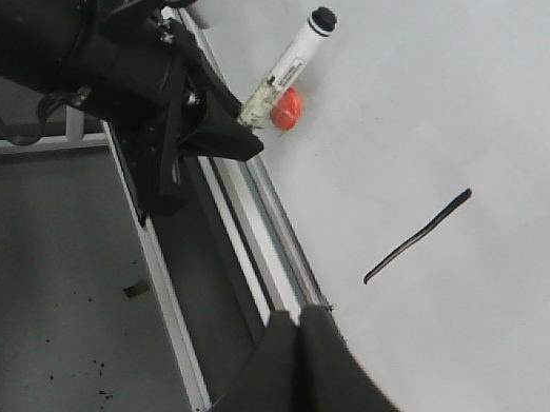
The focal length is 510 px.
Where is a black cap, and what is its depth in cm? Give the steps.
Pixel: (325, 18)
Edges: (316, 10), (334, 29)
Size in the image = √((334 − 316)² + (29 − 10)²) = 26 px
Actual size ≈ 1.4 cm
Depth = focal length × actual size / size in the image = 510 × 1.4 / 26 = 27.5 cm
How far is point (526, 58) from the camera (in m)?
0.213
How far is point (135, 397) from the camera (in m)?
1.064
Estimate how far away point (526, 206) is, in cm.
22.3
